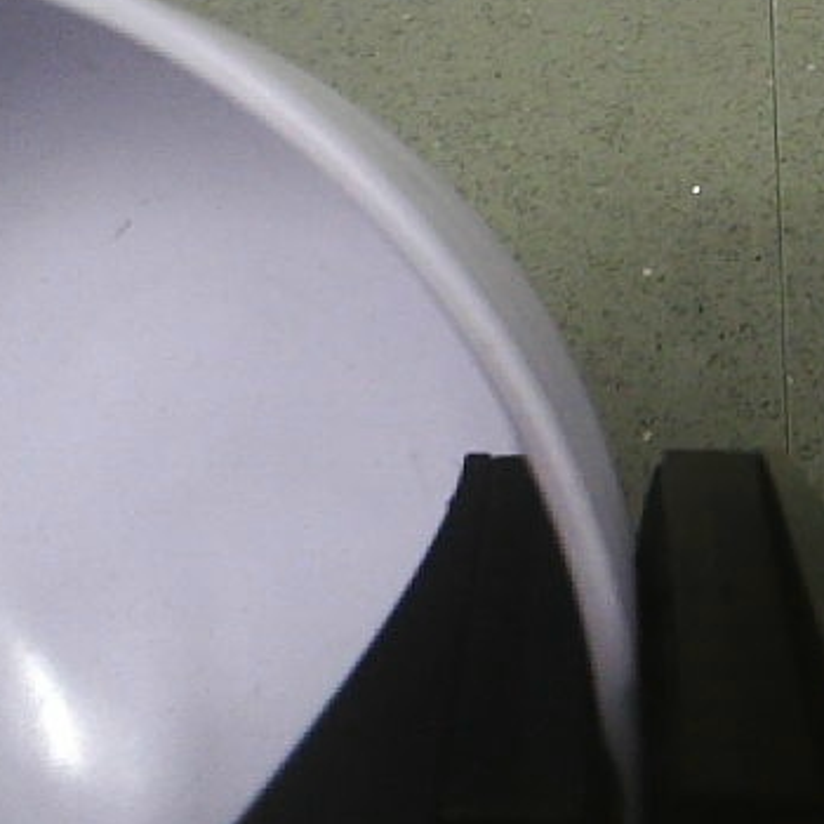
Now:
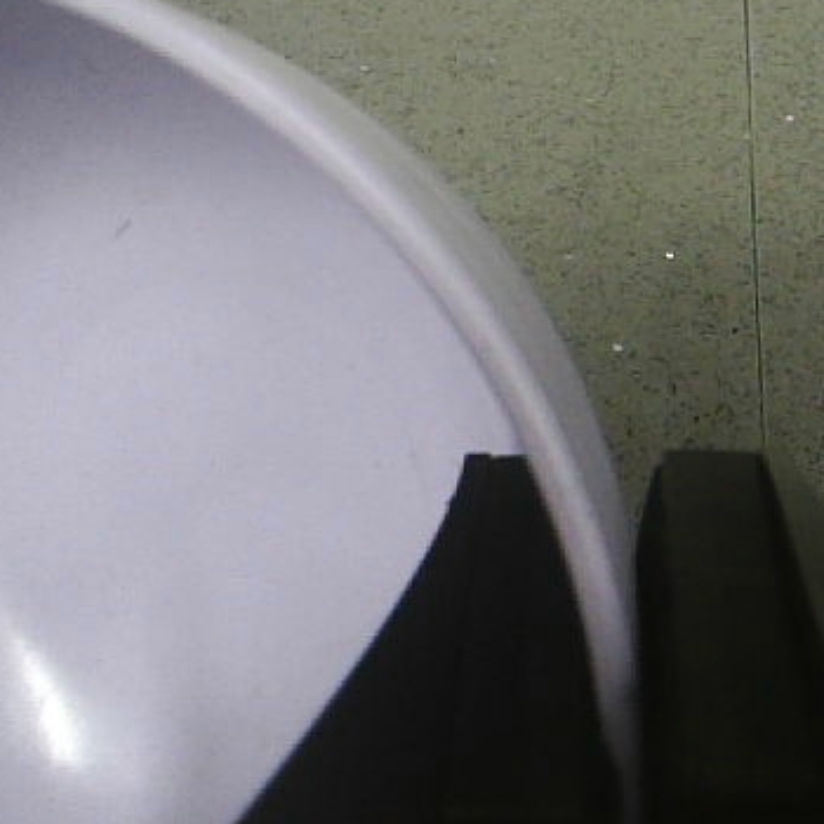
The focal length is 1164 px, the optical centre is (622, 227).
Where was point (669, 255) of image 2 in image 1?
[696, 190]
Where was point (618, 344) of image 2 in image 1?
[647, 269]
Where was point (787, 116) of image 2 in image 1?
[809, 65]
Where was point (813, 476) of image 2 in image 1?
out of view
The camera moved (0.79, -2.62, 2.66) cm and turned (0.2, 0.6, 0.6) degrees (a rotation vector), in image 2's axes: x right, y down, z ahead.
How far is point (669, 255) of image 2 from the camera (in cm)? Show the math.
Same point in image 1: (696, 190)
Lens distortion: small
With the camera's turn undone = (696, 190) rotated by (-0.2, -0.6, -0.6) degrees = (683, 193)
Shift in y = 193 - 255 = -62 px
Pixels from centre = 193 - 227 = -34 px
Depth = (focal length × move down - pixels from centre × move ahead) / shift = (1164 × (-2.62) - (-34) × 2.66) / (-62) = (-3049.68 - (-90.44)) / (-62) = -2959.24 / (-62) = 47.7 cm
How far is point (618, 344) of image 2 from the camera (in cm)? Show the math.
Same point in image 1: (647, 269)
Lens distortion: small
With the camera's turn undone = (647, 269) rotated by (-0.2, -0.6, -0.6) degrees = (635, 273)
Shift in y = 273 - 344 = -71 px
Pixels from centre = 273 - 227 = 46 px
Depth = (focal length × move down - pixels from centre × move ahead) / shift = (1164 × (-2.62) - 46 × 2.66) / (-71) = (-3049.68 - 122.36) / (-71) = -3172.04 / (-71) = 44.7 cm
